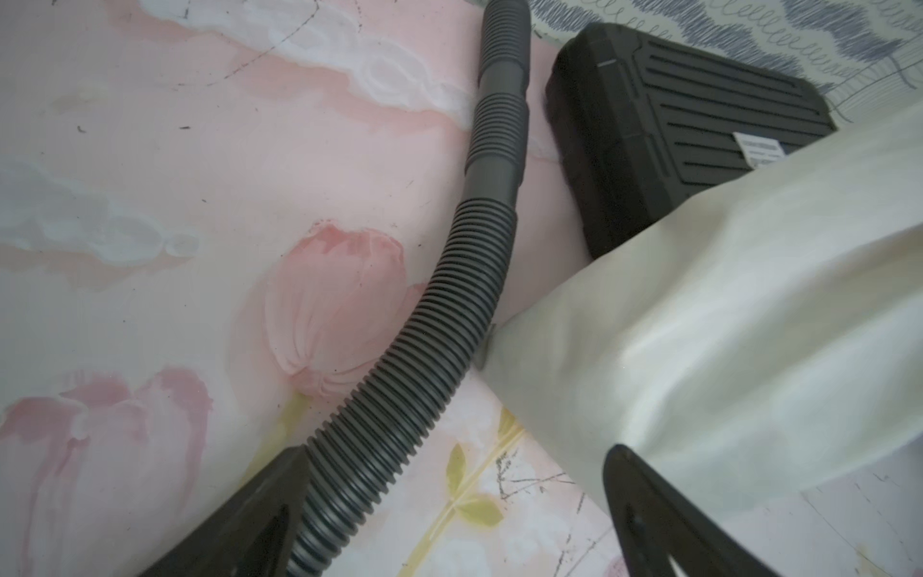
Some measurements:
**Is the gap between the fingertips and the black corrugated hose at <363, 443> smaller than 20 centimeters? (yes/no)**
yes

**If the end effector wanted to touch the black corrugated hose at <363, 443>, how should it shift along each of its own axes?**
left by 4.3 centimeters; down by 4.4 centimeters; forward by 4.1 centimeters

